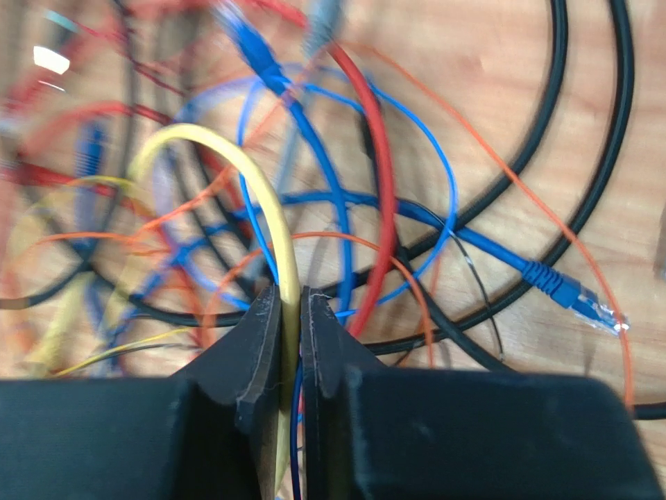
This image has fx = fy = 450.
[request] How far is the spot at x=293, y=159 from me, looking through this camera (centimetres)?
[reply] 24.1 centimetres
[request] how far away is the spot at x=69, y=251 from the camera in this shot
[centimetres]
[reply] 26.8 centimetres
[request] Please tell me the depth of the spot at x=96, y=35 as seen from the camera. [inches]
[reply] 10.7 inches
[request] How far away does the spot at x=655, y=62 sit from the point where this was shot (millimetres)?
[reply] 209 millimetres
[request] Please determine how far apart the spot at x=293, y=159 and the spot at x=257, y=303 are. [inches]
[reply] 5.3 inches
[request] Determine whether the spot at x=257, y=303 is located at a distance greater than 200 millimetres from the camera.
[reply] no
